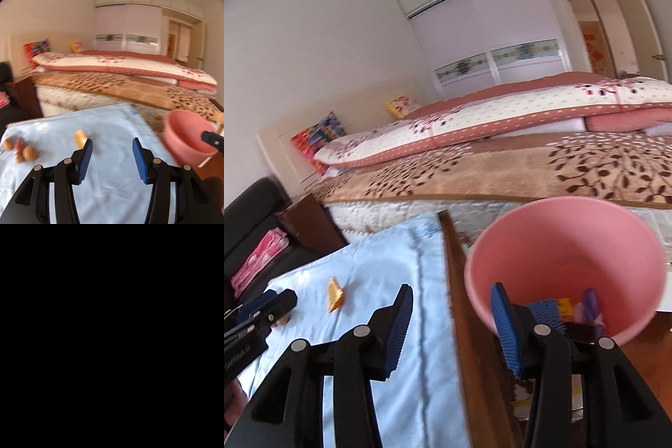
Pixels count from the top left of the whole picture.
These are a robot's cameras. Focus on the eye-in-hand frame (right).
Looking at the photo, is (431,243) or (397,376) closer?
(397,376)

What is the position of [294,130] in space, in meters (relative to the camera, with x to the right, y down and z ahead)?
(-1.097, -0.684, 1.194)

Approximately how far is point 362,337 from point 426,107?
2032mm

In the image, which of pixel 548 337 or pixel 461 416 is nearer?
pixel 548 337

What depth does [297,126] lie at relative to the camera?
3.979ft

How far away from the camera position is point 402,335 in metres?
0.09

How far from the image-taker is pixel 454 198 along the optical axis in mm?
521

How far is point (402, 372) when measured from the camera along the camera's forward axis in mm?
183

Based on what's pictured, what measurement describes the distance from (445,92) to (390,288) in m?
2.95

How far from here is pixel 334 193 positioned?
922 mm

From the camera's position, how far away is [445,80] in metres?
2.48

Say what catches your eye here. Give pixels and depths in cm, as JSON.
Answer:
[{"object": "pink bin", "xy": [564, 256], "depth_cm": 31.2}, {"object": "bed", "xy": [526, 169], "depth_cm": 43.7}]

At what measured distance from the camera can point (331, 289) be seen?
0.32m

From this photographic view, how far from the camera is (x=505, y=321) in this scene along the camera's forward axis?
86 mm

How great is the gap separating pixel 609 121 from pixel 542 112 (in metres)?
0.19

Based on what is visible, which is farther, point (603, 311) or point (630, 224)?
point (603, 311)

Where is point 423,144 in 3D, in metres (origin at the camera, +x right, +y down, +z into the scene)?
(-0.090, -0.291, 0.773)

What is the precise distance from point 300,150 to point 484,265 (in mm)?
1553
